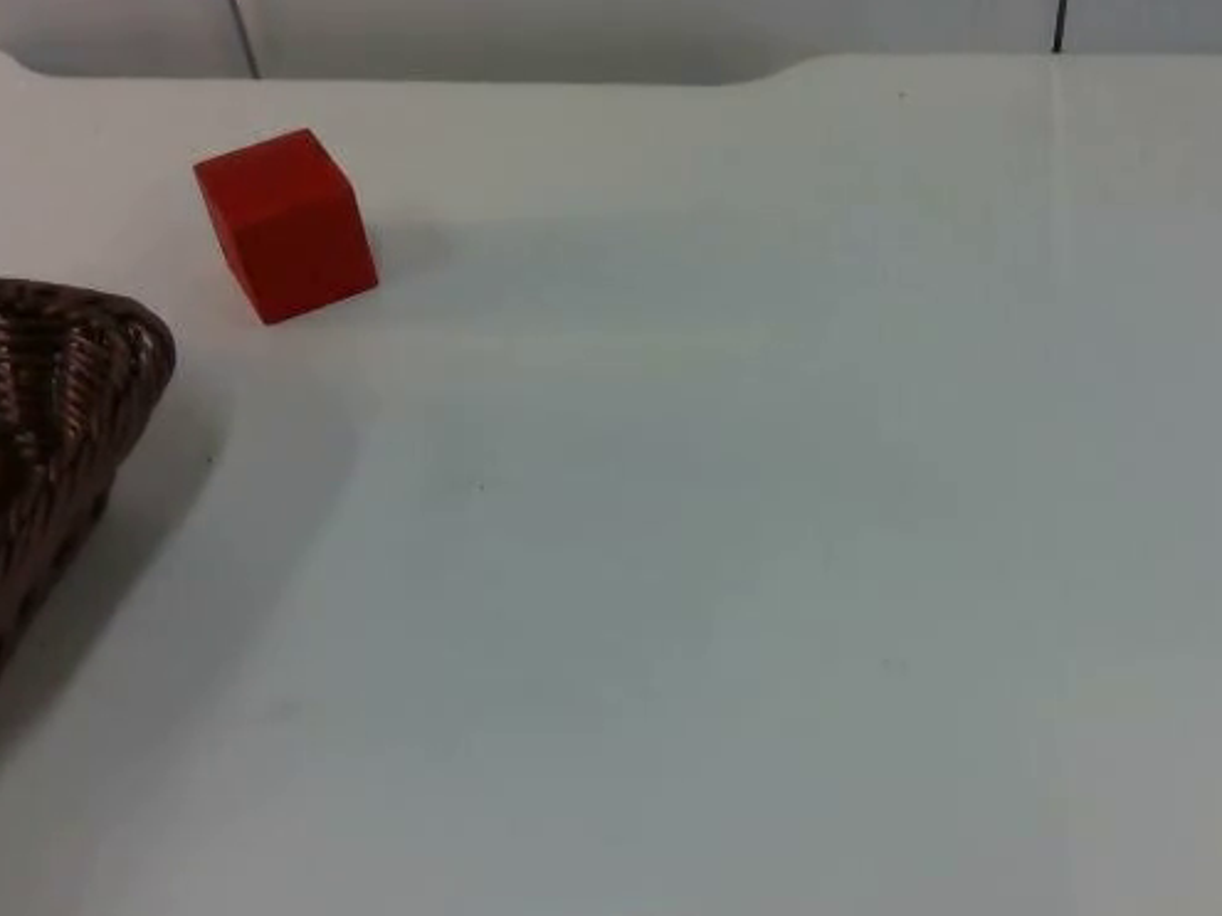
[request] Grasp planning: width of the red cube located at 282,223? Round it. Write numbers in words.
[reply] six centimetres
[request] Looking at this photo, what's the depth of the red cube located at 282,223? Round it. Write numbers in words.
[reply] fifty-eight centimetres
